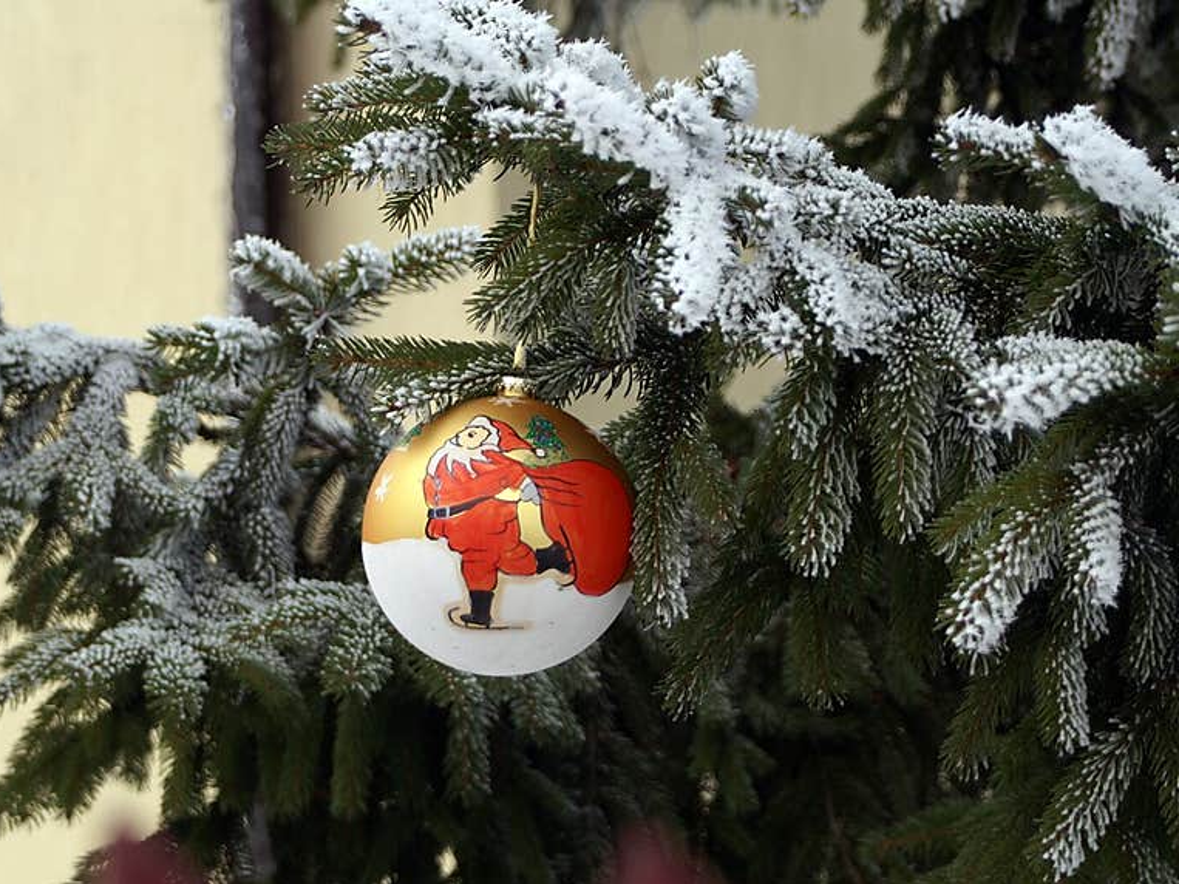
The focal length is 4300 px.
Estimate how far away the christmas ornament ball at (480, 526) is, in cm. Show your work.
Edge pixels: (505, 376), (503, 676)
Real size: about 9.8 cm
Size in pixels = sqrt((505 - 503)^2 + (676 - 376)^2) = 300 px
Depth = focal length * real size / size in pixels = 4300 * 9.8 / 300 = 140.5 cm
